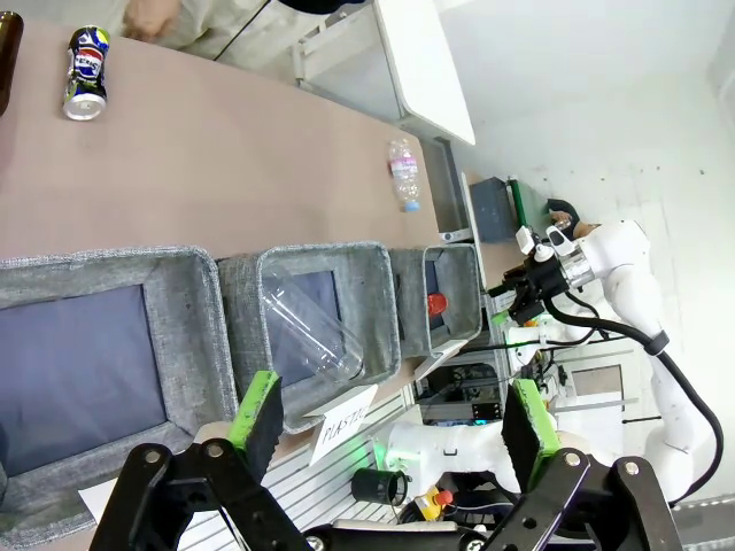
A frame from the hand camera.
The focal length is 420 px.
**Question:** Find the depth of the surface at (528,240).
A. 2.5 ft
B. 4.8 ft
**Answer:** A.

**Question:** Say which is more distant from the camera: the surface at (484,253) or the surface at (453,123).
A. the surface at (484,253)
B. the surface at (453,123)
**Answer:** A.

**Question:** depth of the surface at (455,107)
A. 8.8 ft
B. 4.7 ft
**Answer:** B.

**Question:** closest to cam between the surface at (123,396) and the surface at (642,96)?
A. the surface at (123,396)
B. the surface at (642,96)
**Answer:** A.

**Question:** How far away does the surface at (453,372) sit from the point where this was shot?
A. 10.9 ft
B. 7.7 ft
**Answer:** B.

